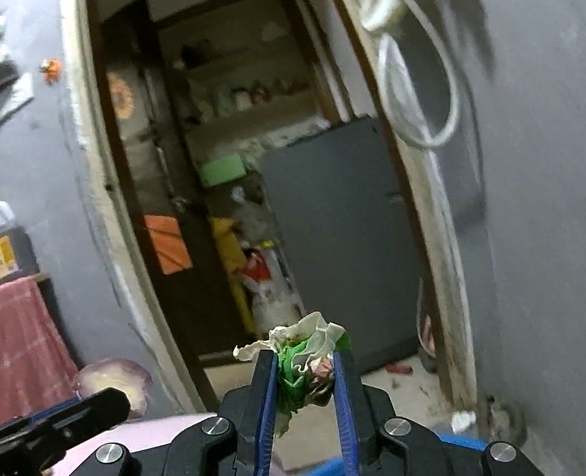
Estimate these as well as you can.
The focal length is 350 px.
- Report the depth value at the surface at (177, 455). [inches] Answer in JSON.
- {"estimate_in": 2.6}
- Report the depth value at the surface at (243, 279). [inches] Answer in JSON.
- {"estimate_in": 66.9}
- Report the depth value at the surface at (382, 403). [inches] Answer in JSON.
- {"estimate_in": 3.4}
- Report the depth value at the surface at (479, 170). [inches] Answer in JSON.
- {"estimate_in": 27.1}
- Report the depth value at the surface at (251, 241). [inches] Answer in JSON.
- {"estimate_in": 70.2}
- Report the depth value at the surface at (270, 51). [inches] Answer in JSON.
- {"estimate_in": 74.9}
